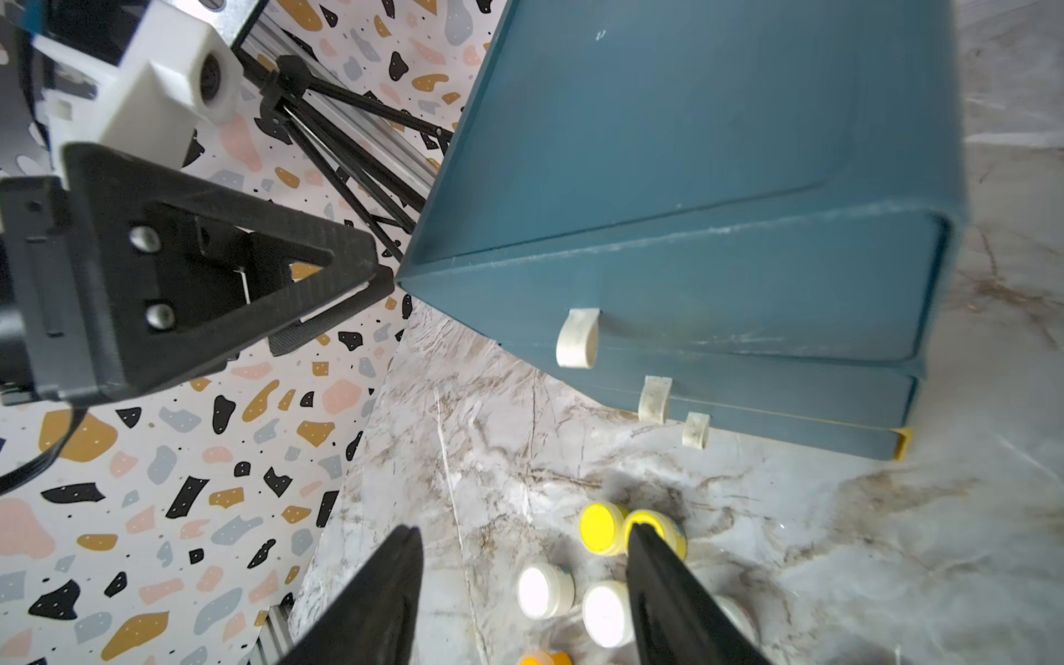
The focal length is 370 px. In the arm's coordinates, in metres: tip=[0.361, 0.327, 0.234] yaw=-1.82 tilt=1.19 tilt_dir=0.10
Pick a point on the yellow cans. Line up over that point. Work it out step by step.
Yellow cans: at (601, 527)
Spot straight below the gripper: (751, 580)
Offset right in the picture ≈ -0.081 m
Offset up in the picture ≈ 0.031 m
Picture right, in the arm's axes = (cos(yaw), sin(yaw)) = (cos(-1.82), sin(-1.82)) = (-0.247, -0.969)
Picture up, in the arm's axes = (-sin(yaw), cos(yaw)) = (0.969, -0.247)
Move = offset right × picture right + offset up × picture up = -0.081 × (-0.247, -0.969) + 0.031 × (0.969, -0.247) = (0.050, 0.071) m
New position = tip + move = (0.361, 0.327) + (0.050, 0.071) = (0.411, 0.398) m
Distance to move = √(0.050² + 0.071²) = 0.087 m
Already lined up (within 0.02 m)? 0.087 ≥ 0.02, so no
